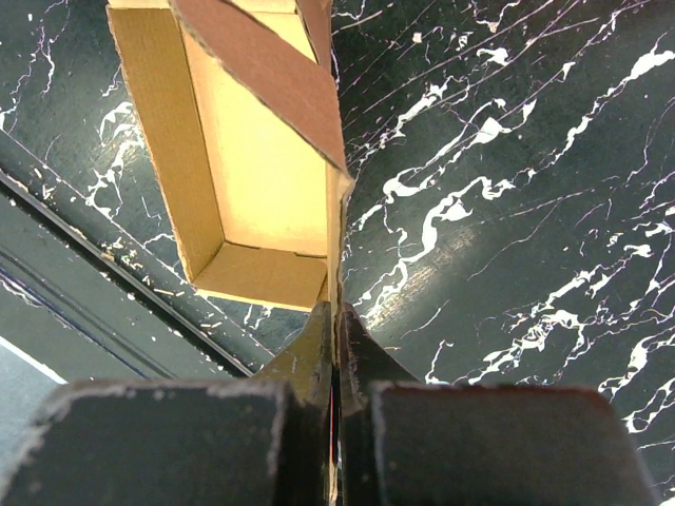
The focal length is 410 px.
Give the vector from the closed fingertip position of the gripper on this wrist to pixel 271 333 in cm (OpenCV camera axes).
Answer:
(-6.0, 4.7, 21.4)

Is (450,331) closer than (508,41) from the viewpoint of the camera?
No

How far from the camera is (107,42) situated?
277 millimetres

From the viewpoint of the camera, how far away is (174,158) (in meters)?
0.246

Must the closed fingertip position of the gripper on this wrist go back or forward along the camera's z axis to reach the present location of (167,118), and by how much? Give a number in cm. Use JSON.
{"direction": "forward", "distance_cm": 8.4}

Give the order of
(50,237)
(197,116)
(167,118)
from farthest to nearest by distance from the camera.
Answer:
(50,237) → (197,116) → (167,118)

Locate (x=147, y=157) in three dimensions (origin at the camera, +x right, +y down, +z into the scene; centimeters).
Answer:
(-14.5, -7.5, 30.6)

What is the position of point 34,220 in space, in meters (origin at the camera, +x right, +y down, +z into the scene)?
(-0.246, -0.029, 0.327)

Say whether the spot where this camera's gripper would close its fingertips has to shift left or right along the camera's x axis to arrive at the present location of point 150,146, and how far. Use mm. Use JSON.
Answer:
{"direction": "left", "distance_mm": 103}

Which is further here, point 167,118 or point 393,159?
point 393,159

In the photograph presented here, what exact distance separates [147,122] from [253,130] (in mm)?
68

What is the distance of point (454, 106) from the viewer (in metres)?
0.286

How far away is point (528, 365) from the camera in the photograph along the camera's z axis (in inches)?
14.38

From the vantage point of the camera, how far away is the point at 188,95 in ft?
0.805

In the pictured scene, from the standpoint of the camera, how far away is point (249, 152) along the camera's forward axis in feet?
0.909

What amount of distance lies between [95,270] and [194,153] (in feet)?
0.514

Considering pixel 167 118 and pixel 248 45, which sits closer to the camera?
pixel 248 45

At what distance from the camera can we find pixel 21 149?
12.14 inches

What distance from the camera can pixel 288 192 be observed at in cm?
29.1

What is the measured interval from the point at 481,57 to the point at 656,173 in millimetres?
156

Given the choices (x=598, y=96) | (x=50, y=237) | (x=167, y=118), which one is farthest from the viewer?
(x=50, y=237)

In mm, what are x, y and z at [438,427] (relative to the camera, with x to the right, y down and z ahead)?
(8, 14, 35)

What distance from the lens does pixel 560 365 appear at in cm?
36.5

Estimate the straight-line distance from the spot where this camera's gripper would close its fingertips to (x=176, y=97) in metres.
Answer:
0.170

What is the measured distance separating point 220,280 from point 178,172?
0.272 feet

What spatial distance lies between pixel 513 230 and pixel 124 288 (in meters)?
0.322

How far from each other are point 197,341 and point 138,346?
0.176 feet
